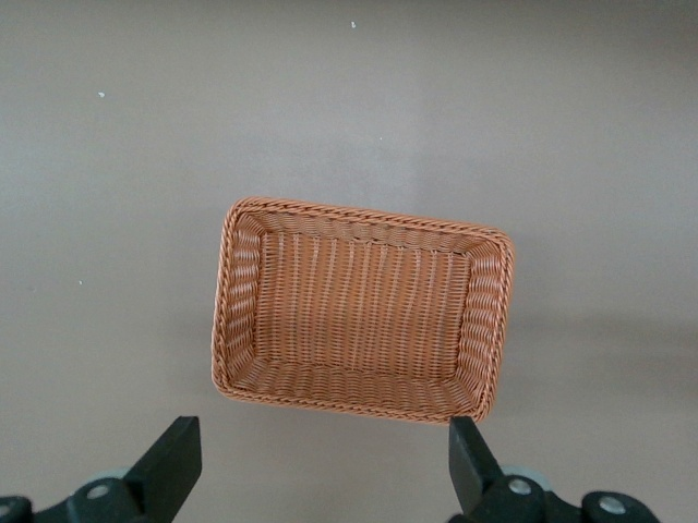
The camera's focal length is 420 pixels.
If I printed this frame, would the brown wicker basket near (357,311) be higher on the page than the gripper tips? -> yes
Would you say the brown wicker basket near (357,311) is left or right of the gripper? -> right
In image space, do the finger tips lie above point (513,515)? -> yes
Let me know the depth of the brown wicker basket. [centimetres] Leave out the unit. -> 55.8
